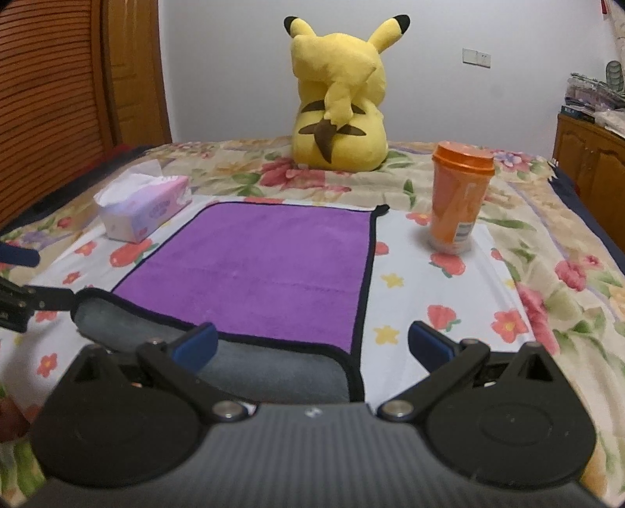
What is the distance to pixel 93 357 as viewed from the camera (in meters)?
0.066

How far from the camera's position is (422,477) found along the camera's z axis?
0.035m

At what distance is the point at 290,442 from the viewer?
1.81 inches

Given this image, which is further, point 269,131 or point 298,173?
point 269,131

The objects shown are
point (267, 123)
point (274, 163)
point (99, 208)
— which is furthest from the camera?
point (267, 123)

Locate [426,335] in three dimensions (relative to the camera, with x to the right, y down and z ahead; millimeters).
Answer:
(47, 33, 112)

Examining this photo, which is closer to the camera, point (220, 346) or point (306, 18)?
point (220, 346)

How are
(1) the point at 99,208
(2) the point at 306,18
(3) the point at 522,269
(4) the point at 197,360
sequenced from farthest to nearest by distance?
(2) the point at 306,18 > (1) the point at 99,208 > (3) the point at 522,269 > (4) the point at 197,360

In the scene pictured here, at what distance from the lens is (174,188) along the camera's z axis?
0.457 metres

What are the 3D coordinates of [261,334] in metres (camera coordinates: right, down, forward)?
(-0.049, 0.070, 0.252)

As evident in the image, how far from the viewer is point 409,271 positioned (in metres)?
0.329

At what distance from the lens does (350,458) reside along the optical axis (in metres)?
0.042

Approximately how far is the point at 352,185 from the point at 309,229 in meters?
0.254

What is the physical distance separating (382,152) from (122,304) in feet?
2.144

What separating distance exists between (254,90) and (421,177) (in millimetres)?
1369

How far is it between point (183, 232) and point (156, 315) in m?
0.198

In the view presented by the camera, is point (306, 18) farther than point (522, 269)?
Yes

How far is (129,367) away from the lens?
0.249ft

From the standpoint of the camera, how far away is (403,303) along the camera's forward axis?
0.286 meters

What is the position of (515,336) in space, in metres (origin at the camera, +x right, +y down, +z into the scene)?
(0.202, 0.080, 0.232)

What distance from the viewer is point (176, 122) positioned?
1.732 meters

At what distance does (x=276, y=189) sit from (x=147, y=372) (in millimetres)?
561

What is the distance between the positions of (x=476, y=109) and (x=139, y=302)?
5.790 ft
